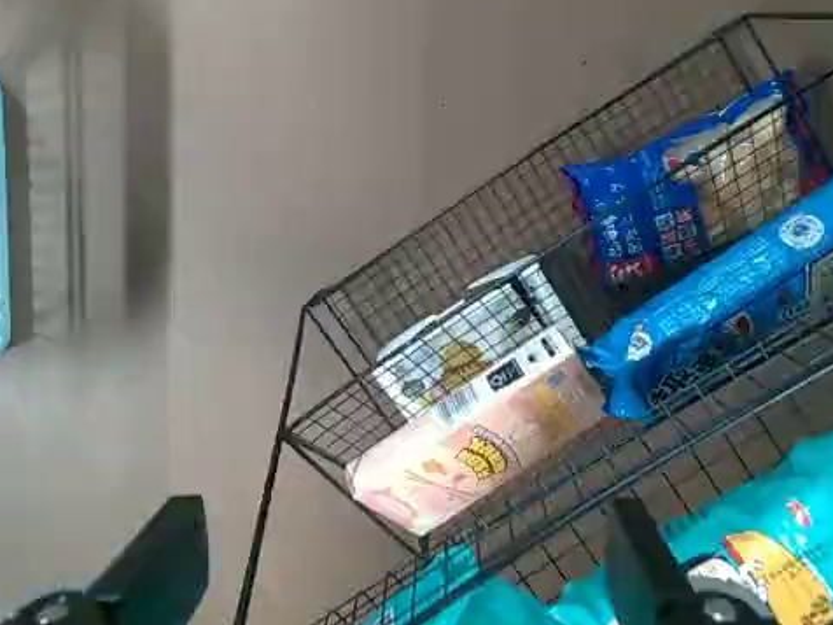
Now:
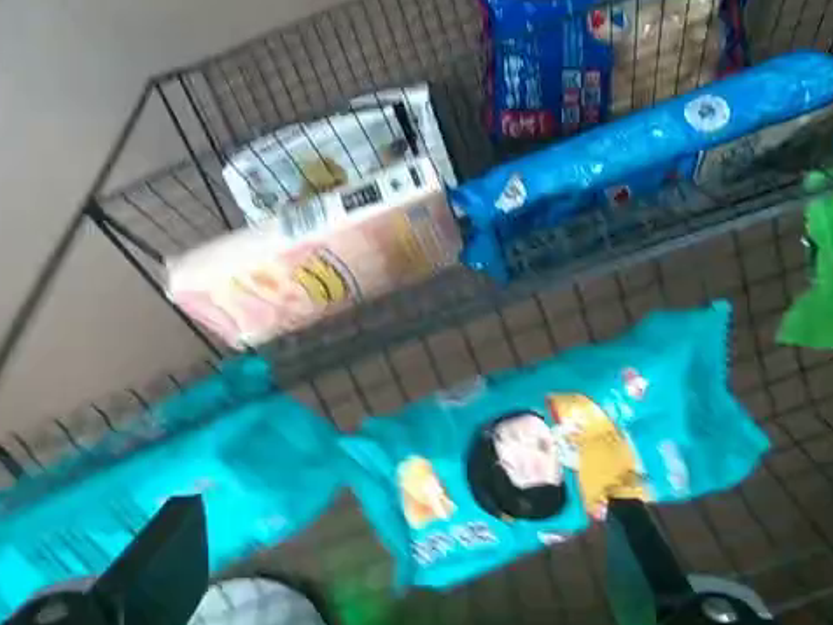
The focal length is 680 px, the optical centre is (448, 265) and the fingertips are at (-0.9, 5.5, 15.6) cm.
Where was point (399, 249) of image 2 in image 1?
[549, 415]
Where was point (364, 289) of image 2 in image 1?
[523, 458]
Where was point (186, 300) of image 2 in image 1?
[369, 498]
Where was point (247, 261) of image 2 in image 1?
[415, 453]
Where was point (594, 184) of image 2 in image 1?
[712, 319]
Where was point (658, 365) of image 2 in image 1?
[819, 490]
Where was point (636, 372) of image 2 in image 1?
[799, 501]
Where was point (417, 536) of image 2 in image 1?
out of view
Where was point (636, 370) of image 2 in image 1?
[799, 499]
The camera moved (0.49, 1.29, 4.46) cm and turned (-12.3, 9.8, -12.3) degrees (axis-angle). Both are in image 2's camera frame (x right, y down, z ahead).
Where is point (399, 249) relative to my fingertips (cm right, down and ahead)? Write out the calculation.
Match in image 1: (549, 415)
Lens distortion: small
With the camera's turn undone = (549, 415) rotated by (12.3, -9.8, 12.3) degrees = (414, 272)
Disparity in y = 272 - 249 = 23 px
Pixels from centre = 272 - 265 = 7 px
Depth = (focal length * move down - pixels from centre * move ahead) / disparity = (680 * 1.29 - 7 * 4.46) / 23 = (877.2 - 31.22) / 23 = 845.98 / 23 = 36.8 cm
Right of the camera = (x - centre x) * depth / focal length = (399 - 448) * 36.8 / 680 = -2.7 cm
Down from the camera = (y - centre y) * depth / focal length = (249 - 265) * 36.8 / 680 = -0.9 cm
Offset = (right, down, depth) - fingertips = (-2.7, -0.9, 36.8) - (-0.9, 5.5, 15.6) = (-1.8, -6.4, 21.2) cm
Between the fingers? no
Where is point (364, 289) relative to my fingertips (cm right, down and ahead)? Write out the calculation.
Match in image 1: (523, 458)
Lens distortion: small
With the camera's turn undone = (523, 458) rotated by (12.3, -9.8, 12.3) degrees = (380, 307)
Disparity in y = 307 - 289 = 18 px
Pixels from centre = 307 - 265 = 42 px
Depth = (focal length * move down - pixels from centre * move ahead) / disparity = (680 * 1.29 - 42 * 4.46) / 18 = (877.2 - 187.32) / 18 = 689.88 / 18 = 38.3 cm
Right of the camera = (x - centre x) * depth / focal length = (364 - 448) * 38.3 / 680 = -4.7 cm
Down from the camera = (y - centre y) * depth / focal length = (289 - 265) * 38.3 / 680 = 1.4 cm
Offset = (right, down, depth) - fingertips = (-4.7, 1.4, 38.3) - (-0.9, 5.5, 15.6) = (-3.8, -4.1, 22.7) cm
Between the fingers? no
